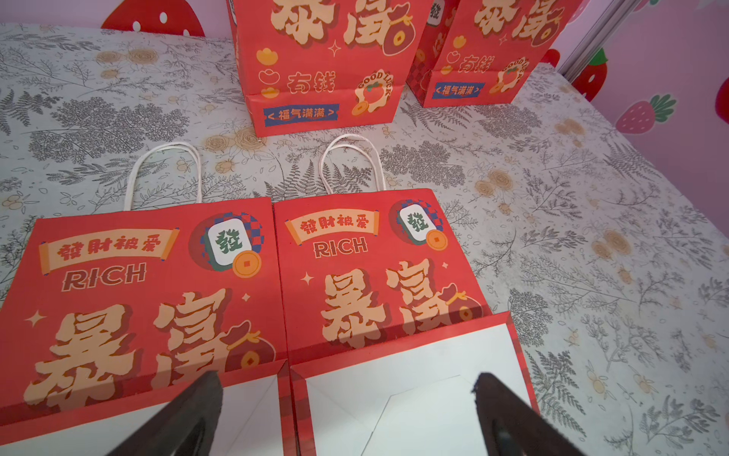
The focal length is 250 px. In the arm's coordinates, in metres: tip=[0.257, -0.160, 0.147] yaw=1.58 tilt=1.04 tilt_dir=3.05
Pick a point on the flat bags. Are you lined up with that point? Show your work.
Flat bags: at (138, 296)
Spot straight below the gripper: (328, 396)
Error right in the picture ≈ -0.167 m
Error up in the picture ≈ 0.070 m
Picture right, in the arm's axes = (cos(yaw), sin(yaw)) = (cos(1.58), sin(1.58)) = (-0.009, 1.000)
Picture up, in the arm's axes = (-sin(yaw), cos(yaw)) = (-1.000, -0.009)
Move = error right * picture right + error up * picture up = -0.167 * (-0.009, 1.000) + 0.070 * (-1.000, -0.009) = (-0.068, -0.168) m
Target = tip + move = (0.257, -0.160) + (-0.068, -0.168) = (0.189, -0.328) m
Length of the move = sqrt((-0.068)^2 + (-0.168)^2) = 0.181 m
Lined up (within 0.02 m)? 0.181 >= 0.02, so no
